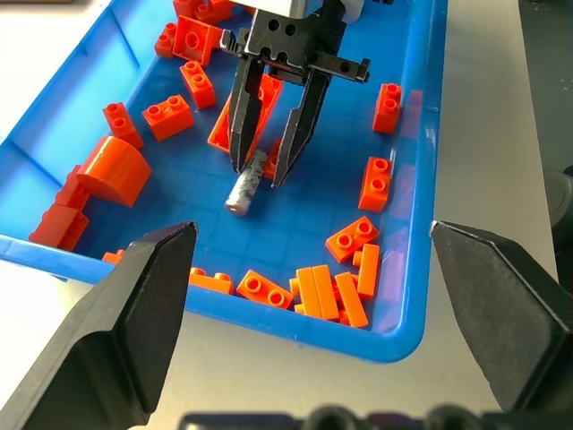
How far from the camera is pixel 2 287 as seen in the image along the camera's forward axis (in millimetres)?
202

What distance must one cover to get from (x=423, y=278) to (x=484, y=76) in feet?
0.720

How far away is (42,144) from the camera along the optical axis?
201 mm

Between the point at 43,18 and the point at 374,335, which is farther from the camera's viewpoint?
the point at 43,18

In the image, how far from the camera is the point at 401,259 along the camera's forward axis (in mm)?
162

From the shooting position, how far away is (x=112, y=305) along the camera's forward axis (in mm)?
61

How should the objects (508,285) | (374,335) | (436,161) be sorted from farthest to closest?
(436,161) → (374,335) → (508,285)

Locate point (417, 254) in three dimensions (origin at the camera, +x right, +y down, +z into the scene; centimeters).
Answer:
(5.8, 1.6, 15.5)

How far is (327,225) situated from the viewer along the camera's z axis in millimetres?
221

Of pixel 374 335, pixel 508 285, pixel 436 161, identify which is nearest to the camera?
pixel 508 285

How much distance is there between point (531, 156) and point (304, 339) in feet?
0.723

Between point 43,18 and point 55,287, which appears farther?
point 43,18

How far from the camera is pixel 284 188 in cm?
23.3

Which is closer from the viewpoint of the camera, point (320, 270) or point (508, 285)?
point (508, 285)

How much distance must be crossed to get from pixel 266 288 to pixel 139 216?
0.317ft

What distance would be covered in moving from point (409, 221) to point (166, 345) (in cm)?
12.5

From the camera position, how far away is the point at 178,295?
87mm

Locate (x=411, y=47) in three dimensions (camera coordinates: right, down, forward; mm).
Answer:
(101, -138, 279)

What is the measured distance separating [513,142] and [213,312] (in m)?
0.244

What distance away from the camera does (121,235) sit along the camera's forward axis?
21.7 centimetres

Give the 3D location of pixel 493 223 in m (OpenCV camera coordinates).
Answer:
(0.136, 0.003, 0.227)

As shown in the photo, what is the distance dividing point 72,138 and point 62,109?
0.060 ft

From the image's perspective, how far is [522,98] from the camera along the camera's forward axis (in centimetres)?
27.2
